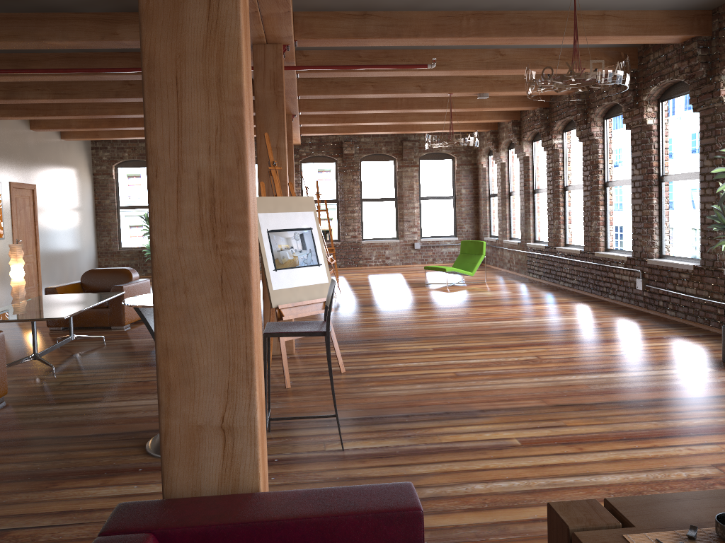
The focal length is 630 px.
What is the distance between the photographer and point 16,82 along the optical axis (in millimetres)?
8712

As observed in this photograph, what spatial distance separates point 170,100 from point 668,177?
737 cm

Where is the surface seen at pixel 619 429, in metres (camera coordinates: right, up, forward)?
(1.60, -1.17, 3.90)

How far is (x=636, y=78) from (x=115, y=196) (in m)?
11.8

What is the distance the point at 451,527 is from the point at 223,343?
1.54 metres

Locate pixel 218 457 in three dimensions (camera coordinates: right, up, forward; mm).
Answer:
(-429, -640, 1868)

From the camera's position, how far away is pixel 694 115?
7.25 m

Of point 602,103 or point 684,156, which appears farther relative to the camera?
point 602,103

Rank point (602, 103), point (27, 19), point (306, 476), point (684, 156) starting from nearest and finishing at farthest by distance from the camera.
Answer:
point (306, 476) → point (27, 19) → point (684, 156) → point (602, 103)

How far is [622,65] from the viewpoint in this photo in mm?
4737

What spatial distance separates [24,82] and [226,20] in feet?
27.2

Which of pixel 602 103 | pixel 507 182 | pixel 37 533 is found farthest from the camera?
pixel 507 182

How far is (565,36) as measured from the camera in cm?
640

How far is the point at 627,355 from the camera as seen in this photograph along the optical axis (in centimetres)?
577

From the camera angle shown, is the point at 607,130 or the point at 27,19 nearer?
the point at 27,19

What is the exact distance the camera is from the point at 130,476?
343 centimetres

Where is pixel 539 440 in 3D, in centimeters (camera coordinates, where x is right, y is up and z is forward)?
(106, -119, 375)

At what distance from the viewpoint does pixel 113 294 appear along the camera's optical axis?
281 inches

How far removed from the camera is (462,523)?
110 inches

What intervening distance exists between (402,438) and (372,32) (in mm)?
4048

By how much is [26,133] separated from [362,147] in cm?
734

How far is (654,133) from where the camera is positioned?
793 centimetres

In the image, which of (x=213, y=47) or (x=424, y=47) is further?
(x=424, y=47)
